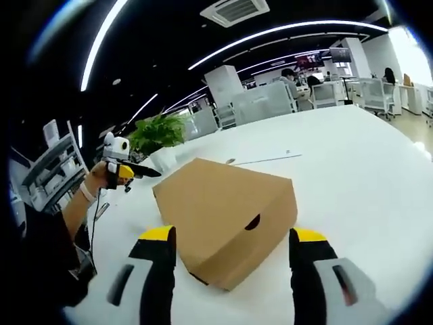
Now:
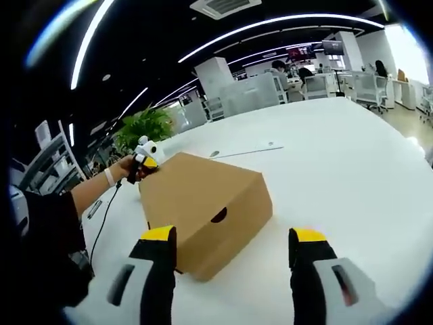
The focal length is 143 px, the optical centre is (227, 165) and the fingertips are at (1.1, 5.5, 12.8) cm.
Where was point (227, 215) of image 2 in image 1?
[260, 223]
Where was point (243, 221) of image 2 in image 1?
[272, 229]
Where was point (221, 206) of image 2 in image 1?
[254, 213]
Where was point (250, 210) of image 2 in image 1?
[279, 216]
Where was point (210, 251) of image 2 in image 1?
[239, 260]
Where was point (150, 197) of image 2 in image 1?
[169, 202]
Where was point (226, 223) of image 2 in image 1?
[258, 230]
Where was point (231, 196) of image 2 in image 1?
[263, 203]
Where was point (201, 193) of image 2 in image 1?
[228, 200]
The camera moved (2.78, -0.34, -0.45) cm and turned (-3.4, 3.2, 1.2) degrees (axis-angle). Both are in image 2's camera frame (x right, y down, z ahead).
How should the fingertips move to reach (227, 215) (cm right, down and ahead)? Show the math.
In image 1: (260, 223)
Lens distortion: too large to triangulate
Depth by eye ≈ 15.0 cm
Right of the camera ≈ 0.1 cm
Down from the camera ≈ 5.5 cm
Offset = (right, down, depth) − fingertips = (0.1, 5.5, 15.0) − (1.1, 5.5, 12.8) = (-1.0, 0.0, 2.2) cm
Is that point where the fingertips would close? no
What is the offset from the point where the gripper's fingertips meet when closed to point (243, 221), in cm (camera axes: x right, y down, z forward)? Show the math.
In image 1: (272, 229)
Lens distortion: too large to triangulate
Depth by eye ≈ 16.7 cm
Right of the camera ≈ 2.0 cm
Down from the camera ≈ 7.0 cm
Offset = (right, down, depth) − fingertips = (2.0, 7.0, 16.7) − (1.1, 5.5, 12.8) = (0.9, 1.5, 3.9) cm
Is that point where the fingertips would close? no
